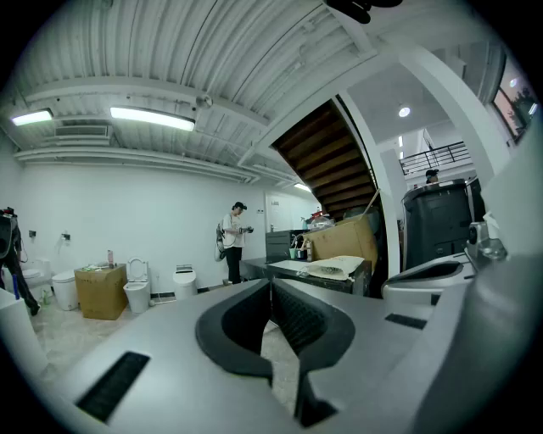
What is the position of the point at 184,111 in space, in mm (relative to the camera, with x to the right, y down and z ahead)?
(-1243, -1552, 1344)

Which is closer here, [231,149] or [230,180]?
[231,149]

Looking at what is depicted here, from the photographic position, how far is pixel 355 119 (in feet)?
3.186

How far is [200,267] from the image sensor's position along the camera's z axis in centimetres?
229.2

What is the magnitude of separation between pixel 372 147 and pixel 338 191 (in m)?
1.851

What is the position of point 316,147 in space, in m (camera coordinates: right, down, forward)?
(0.844, -1.243, 2.051)

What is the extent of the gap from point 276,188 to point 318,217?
9.628ft

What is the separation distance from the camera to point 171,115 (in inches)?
43.41

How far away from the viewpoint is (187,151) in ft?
7.252

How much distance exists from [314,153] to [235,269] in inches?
102.06

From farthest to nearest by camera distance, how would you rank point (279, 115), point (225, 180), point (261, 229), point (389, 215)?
1. point (261, 229)
2. point (225, 180)
3. point (279, 115)
4. point (389, 215)

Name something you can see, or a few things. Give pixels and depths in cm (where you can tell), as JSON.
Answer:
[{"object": "bag", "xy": [338, 268]}, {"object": "dark table", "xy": [288, 274], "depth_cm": 69.5}]

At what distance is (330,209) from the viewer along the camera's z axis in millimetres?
3048

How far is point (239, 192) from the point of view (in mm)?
3192

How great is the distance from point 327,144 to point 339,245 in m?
1.860

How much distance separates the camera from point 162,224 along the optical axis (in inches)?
78.19

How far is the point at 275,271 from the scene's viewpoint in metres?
0.787

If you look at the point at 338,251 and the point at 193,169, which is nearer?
the point at 338,251
